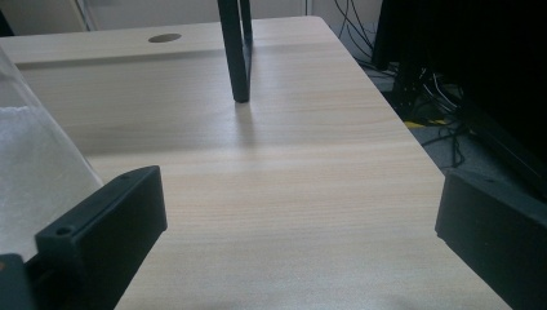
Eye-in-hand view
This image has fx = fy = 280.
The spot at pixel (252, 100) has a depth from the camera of 20.5 centimeters.
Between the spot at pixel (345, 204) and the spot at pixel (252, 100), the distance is 11.4 centimeters.
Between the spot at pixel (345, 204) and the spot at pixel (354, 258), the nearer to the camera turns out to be the spot at pixel (354, 258).
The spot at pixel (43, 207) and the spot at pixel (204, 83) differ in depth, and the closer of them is the spot at pixel (43, 207).
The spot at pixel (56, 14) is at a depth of 149.1 centimeters.
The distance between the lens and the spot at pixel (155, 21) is 150.3 centimeters.
